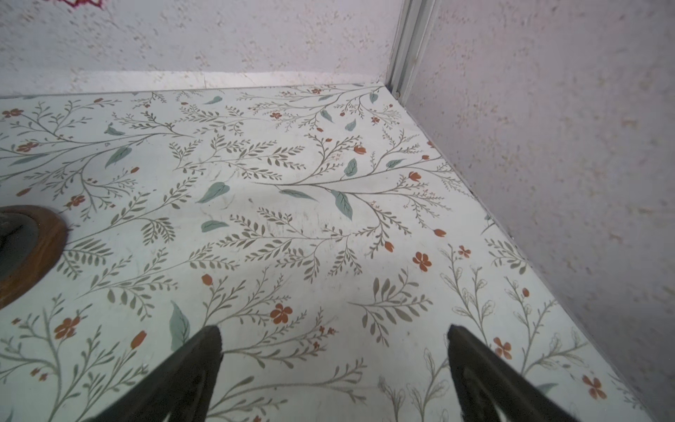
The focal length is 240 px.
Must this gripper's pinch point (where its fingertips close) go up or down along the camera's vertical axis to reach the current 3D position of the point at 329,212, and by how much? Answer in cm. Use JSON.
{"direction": "up", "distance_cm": 4.3}

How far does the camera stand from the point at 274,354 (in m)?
0.159

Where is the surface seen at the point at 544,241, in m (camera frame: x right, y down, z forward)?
(0.234, 0.038, 0.265)

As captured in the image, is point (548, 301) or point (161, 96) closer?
point (548, 301)

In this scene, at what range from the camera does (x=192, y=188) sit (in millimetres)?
236

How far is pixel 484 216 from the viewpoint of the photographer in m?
0.254

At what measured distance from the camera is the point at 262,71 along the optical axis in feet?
1.321

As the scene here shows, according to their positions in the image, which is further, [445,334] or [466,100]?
[466,100]

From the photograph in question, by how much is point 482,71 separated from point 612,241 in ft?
0.739

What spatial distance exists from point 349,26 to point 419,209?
12.63 inches

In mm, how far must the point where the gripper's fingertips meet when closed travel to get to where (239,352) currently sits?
98

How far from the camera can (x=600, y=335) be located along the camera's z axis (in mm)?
228

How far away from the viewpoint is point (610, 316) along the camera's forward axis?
0.718ft

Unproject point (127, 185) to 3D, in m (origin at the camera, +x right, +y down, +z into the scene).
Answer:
(-0.203, -0.017, 0.230)

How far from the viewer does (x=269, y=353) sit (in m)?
0.159

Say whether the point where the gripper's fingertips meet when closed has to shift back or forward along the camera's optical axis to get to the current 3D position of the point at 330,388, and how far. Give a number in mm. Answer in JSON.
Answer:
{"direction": "forward", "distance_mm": 56}

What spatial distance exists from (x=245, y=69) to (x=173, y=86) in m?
0.114

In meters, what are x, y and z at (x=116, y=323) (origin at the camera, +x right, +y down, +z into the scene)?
(-0.149, 0.075, 0.160)

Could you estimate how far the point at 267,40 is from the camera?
373 millimetres

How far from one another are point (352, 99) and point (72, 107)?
36.7 centimetres

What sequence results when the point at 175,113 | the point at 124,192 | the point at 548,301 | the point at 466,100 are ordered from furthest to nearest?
the point at 466,100
the point at 175,113
the point at 124,192
the point at 548,301

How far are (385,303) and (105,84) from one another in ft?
1.565

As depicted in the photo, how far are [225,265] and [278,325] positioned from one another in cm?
6.4

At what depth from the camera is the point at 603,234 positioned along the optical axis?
21.7 cm

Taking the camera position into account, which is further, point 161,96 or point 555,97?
point 161,96

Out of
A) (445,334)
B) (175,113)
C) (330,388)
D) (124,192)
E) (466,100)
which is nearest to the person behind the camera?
(330,388)

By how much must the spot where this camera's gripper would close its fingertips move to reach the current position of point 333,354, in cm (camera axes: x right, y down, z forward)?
(0.0, 4.6, 6.8)
